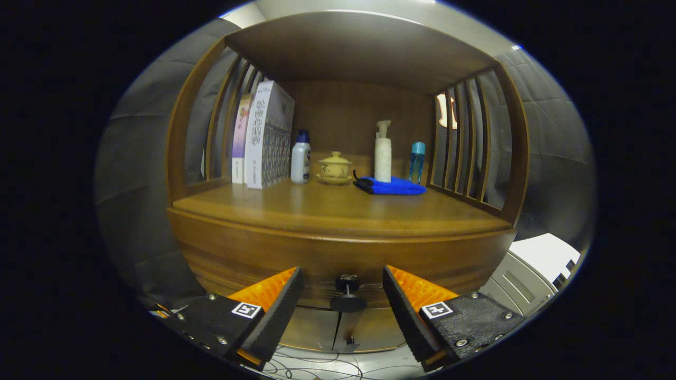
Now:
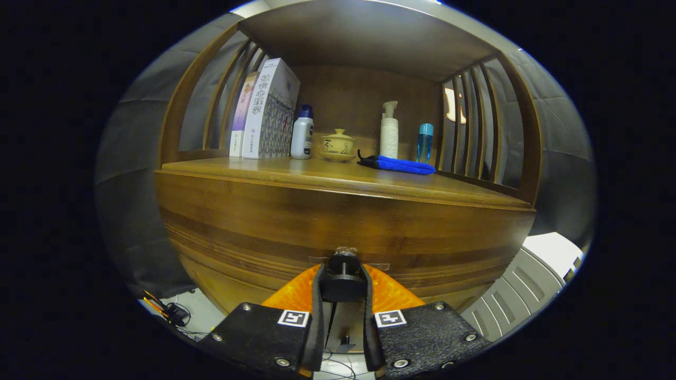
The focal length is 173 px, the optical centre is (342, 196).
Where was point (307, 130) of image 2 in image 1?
[305, 156]
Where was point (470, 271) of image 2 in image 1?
[453, 284]
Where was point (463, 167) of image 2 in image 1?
[453, 181]
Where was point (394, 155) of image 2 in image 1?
[387, 175]
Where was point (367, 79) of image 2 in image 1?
[361, 95]
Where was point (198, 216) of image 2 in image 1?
[219, 252]
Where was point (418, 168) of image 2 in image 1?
[409, 189]
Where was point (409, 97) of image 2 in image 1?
[402, 110]
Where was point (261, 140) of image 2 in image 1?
[262, 171]
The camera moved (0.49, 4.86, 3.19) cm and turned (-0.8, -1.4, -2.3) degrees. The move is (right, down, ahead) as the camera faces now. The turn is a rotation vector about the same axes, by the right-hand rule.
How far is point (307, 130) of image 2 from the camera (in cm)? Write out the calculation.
Same point in image 1: (305, 156)
Lens distortion: too large to triangulate
Depth ≈ 32.9 cm
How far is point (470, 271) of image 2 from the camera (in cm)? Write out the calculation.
Same point in image 1: (453, 284)
Lens distortion: too large to triangulate
Depth ≈ 15.3 cm
